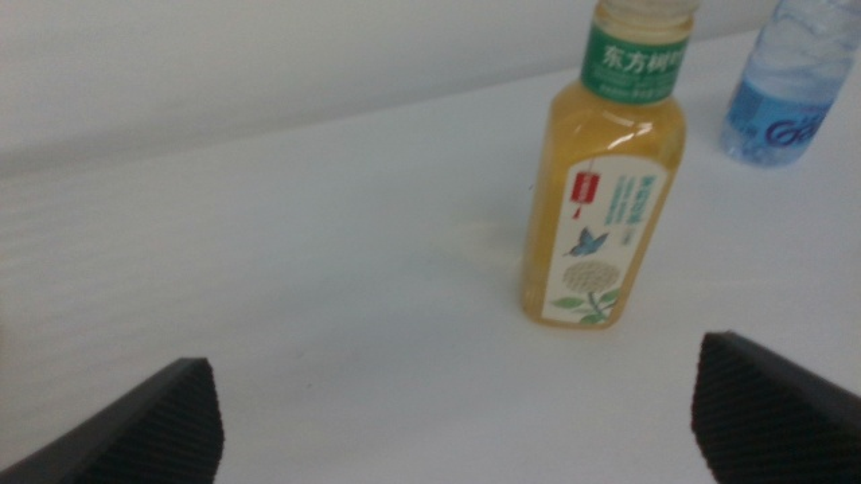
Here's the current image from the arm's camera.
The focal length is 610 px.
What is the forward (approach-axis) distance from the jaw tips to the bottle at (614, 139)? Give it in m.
0.157 metres.
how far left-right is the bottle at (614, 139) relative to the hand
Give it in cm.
7.4 centimetres to the right, more or less.
